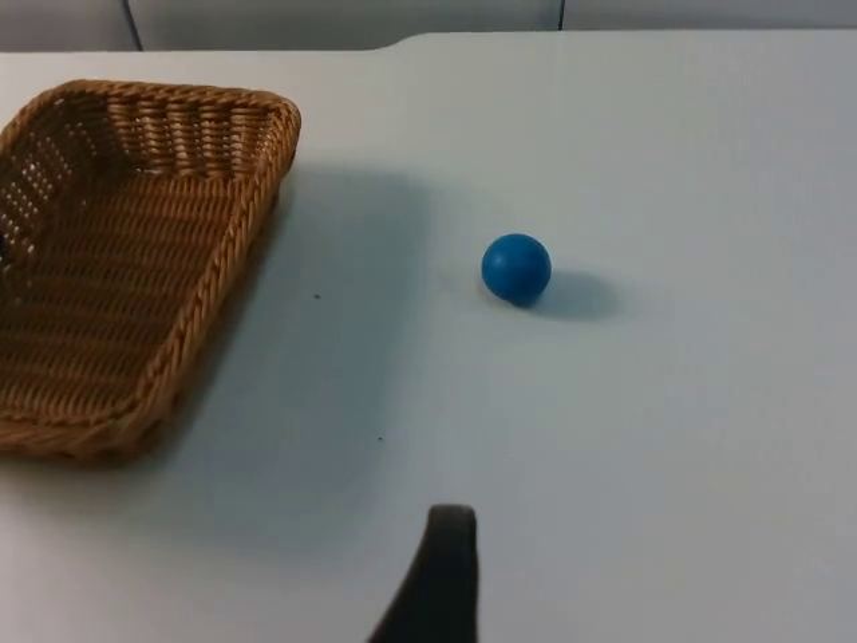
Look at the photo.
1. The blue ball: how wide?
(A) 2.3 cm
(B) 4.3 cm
(B)
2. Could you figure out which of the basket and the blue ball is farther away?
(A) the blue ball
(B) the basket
(B)
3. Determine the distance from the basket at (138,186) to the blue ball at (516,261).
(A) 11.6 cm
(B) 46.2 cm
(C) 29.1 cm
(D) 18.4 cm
(C)
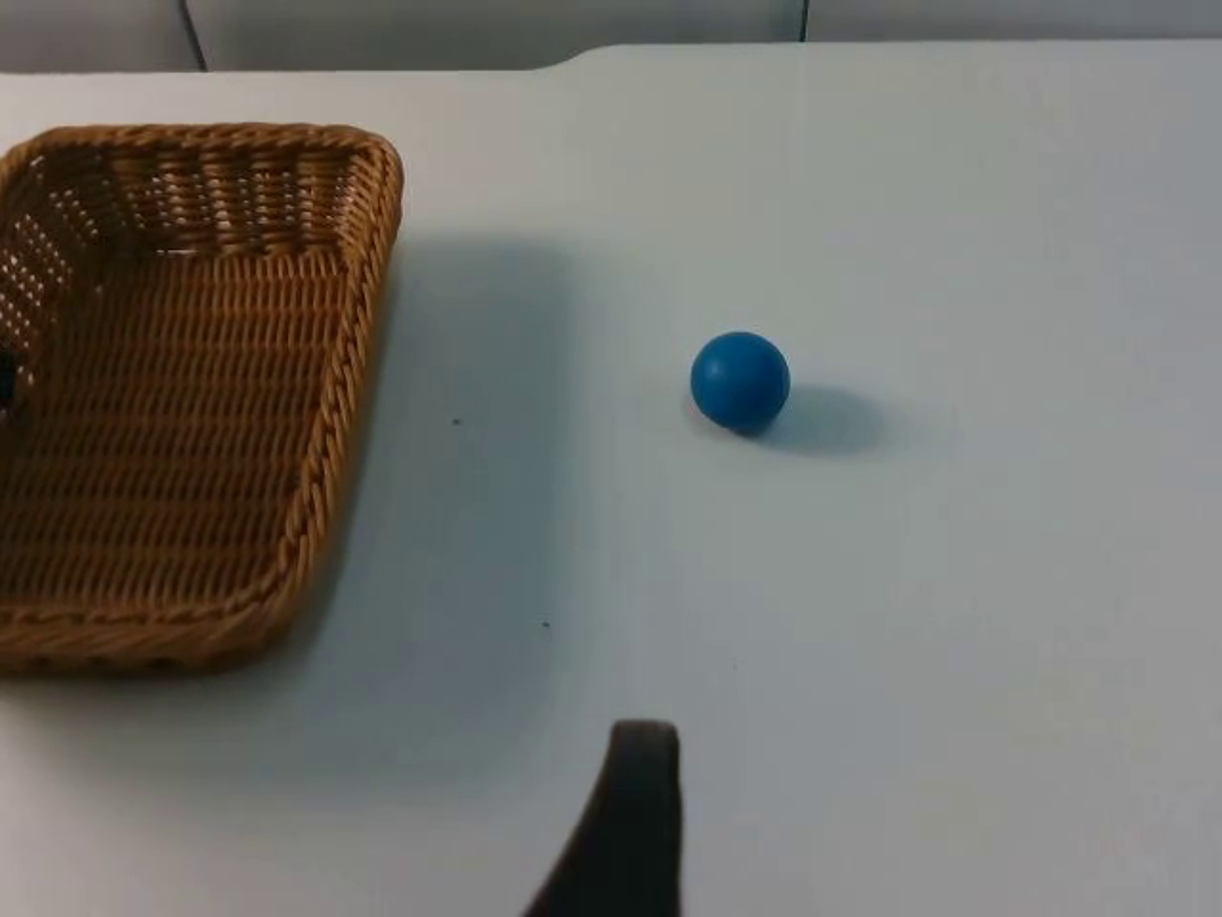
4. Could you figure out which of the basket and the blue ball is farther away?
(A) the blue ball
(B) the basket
(B)
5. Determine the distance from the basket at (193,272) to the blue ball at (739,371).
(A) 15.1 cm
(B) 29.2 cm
(B)
